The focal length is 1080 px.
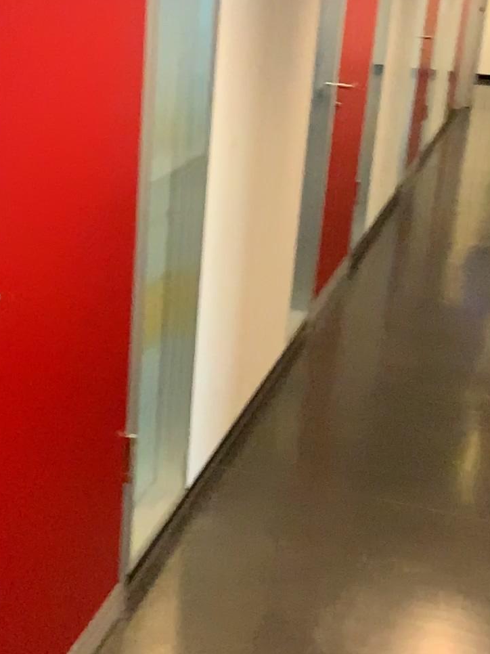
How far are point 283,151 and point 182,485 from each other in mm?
1155

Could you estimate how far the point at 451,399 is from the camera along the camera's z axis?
410 cm

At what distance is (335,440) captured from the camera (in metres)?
3.69

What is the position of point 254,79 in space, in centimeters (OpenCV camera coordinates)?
(3, -71, 307)

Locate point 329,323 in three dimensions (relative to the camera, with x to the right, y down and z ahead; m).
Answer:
(0.37, -0.02, 4.78)

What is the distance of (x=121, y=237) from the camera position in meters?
2.24

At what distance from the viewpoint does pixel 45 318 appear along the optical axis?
6.37 feet

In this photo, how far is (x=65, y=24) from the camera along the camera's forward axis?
71.1 inches

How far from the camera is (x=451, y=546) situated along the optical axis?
3.11m

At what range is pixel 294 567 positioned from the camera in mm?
2938

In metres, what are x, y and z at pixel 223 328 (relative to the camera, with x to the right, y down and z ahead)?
(-0.06, 0.00, 3.22)

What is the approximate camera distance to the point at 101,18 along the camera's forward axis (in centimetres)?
196

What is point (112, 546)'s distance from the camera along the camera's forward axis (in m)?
2.53
